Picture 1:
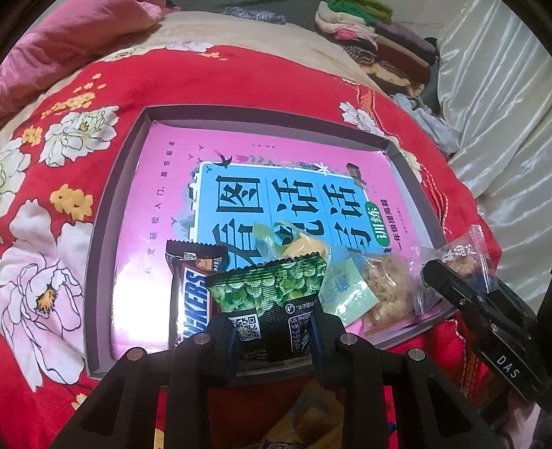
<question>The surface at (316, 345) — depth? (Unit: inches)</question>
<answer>Approximately 3.0 in.</answer>
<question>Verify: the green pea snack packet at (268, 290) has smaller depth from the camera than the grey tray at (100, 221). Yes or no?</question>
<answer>Yes.</answer>
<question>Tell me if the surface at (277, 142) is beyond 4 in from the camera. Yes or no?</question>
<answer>Yes.</answer>
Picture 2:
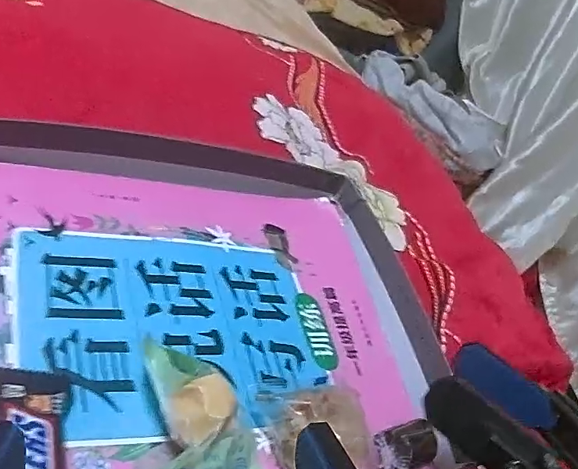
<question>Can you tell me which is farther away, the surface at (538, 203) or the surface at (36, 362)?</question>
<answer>The surface at (538, 203).</answer>
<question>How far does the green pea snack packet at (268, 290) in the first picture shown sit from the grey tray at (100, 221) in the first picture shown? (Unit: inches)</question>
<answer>Approximately 4.6 in.</answer>
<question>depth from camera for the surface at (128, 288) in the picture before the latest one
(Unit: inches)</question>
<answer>Approximately 4.7 in.</answer>
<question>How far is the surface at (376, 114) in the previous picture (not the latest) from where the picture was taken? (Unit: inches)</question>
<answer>Approximately 16.0 in.</answer>
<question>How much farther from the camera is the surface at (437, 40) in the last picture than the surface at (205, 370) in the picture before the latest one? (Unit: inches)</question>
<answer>65.8 in.</answer>
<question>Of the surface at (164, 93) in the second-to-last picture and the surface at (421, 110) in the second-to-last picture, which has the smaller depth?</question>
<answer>The surface at (164, 93) in the second-to-last picture.</answer>
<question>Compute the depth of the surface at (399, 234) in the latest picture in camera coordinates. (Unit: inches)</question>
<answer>Approximately 16.1 in.</answer>
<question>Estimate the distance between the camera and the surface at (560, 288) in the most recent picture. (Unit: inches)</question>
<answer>Approximately 57.4 in.</answer>
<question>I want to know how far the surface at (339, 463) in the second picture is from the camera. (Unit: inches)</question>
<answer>Approximately 3.7 in.</answer>
